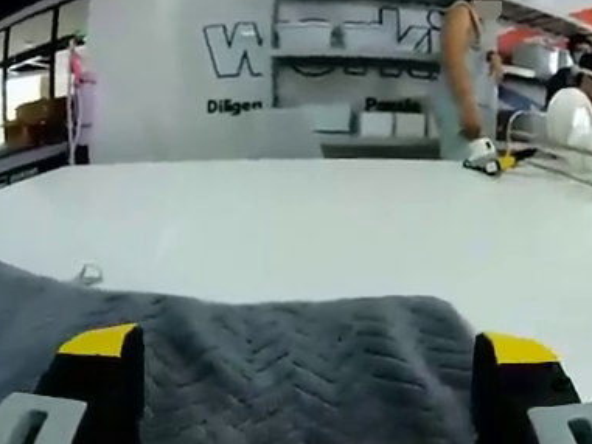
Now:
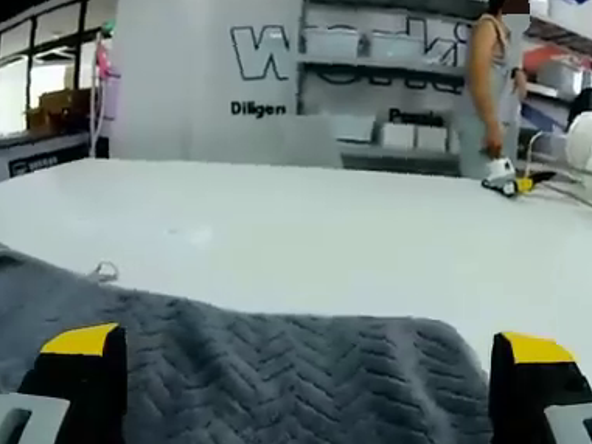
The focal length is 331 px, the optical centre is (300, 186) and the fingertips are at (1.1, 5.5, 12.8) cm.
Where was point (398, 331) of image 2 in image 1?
[392, 310]
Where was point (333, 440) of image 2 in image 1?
[337, 427]
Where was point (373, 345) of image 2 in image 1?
[368, 326]
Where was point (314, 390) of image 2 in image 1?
[312, 377]
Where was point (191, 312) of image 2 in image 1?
[178, 308]
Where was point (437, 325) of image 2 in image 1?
[431, 301]
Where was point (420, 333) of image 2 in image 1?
[414, 310]
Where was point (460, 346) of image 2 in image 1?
[458, 322]
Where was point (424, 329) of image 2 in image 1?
[419, 307]
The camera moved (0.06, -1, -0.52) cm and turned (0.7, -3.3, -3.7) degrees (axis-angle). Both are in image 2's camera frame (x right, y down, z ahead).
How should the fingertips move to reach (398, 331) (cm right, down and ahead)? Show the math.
In image 1: (392, 310)
Lens distortion: too large to triangulate
Estimated depth ≈ 23.4 cm
Right of the camera ≈ 7.7 cm
Down from the camera ≈ 11.4 cm
Offset = (right, down, depth) − fingertips = (7.7, 11.4, 23.4) − (1.1, 5.5, 12.8) = (6.6, 5.9, 10.6) cm
Between the fingers? no
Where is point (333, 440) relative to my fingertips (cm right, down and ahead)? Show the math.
In image 1: (337, 427)
Lens distortion: too large to triangulate
Estimated depth ≈ 14.0 cm
Right of the camera ≈ 1.8 cm
Down from the camera ≈ 13.8 cm
Offset = (right, down, depth) − fingertips = (1.8, 13.8, 14.0) − (1.1, 5.5, 12.8) = (0.7, 8.3, 1.2) cm
Between the fingers? no
